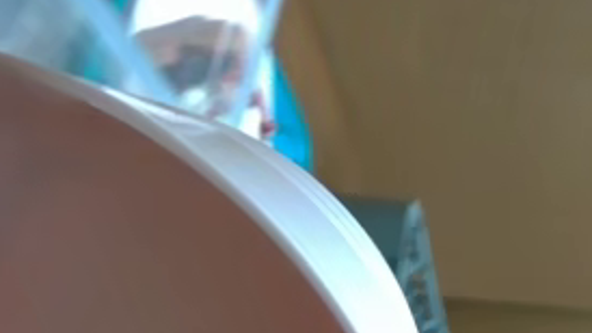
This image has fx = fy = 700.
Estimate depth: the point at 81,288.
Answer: 6 inches
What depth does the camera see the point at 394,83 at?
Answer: 30 inches
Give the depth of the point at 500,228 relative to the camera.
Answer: 38 inches
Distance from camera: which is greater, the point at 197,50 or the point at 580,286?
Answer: the point at 580,286
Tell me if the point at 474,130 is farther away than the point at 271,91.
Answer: yes
